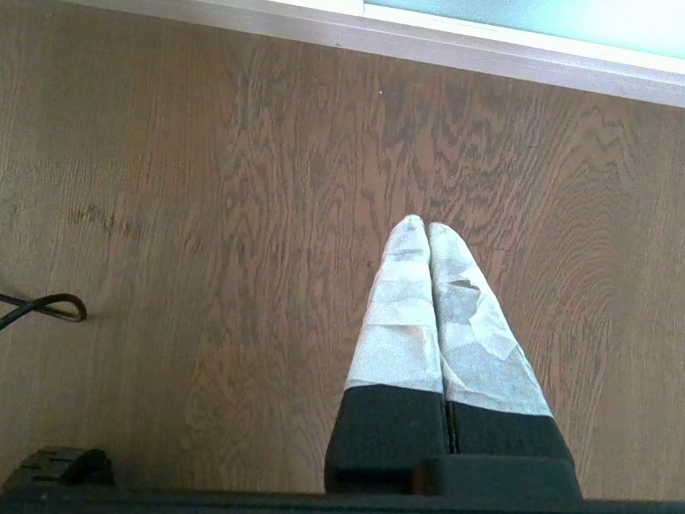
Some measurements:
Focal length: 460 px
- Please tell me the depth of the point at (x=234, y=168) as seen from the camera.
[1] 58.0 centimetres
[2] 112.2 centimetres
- [1]
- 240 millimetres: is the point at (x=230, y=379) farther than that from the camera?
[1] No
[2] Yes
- [2]
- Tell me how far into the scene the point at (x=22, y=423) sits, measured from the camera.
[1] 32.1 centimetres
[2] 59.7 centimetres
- [2]
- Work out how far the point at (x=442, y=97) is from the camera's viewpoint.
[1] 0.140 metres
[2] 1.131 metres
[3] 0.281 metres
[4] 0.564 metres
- [4]
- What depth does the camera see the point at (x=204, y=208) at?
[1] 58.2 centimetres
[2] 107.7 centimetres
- [1]
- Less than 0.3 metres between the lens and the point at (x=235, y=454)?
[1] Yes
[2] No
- [2]
